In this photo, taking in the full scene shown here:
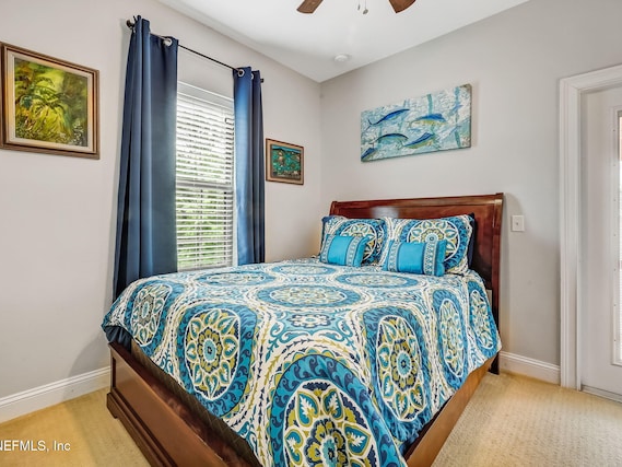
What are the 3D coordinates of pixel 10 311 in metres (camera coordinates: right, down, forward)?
(-1.68, 0.43, 1.72)

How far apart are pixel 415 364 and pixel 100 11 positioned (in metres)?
2.71

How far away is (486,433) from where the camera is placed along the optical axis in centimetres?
167

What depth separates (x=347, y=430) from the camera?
0.81 meters

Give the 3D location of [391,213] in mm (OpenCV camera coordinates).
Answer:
(722, -177, 2900)

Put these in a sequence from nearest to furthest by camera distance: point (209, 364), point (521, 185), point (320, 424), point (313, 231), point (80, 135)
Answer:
point (320, 424)
point (209, 364)
point (80, 135)
point (521, 185)
point (313, 231)

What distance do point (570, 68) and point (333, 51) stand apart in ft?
5.83

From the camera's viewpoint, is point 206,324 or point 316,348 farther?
point 206,324

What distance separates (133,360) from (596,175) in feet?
9.76

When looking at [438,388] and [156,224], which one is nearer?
[438,388]

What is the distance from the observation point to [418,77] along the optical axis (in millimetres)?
2840

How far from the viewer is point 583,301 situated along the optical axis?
2156 millimetres

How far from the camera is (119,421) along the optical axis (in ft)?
5.64

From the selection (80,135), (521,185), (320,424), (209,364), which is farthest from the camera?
(521,185)

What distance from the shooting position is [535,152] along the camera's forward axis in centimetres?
229

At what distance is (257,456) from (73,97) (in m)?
2.19

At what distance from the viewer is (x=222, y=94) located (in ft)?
8.91

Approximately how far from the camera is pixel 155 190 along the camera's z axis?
7.21 feet

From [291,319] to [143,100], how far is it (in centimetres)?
190

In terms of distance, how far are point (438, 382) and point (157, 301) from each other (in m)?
1.32

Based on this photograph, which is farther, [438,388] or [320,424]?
[438,388]

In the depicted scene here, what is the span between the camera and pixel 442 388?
4.50 ft

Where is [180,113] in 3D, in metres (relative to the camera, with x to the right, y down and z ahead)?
(-1.02, -0.94, 2.47)
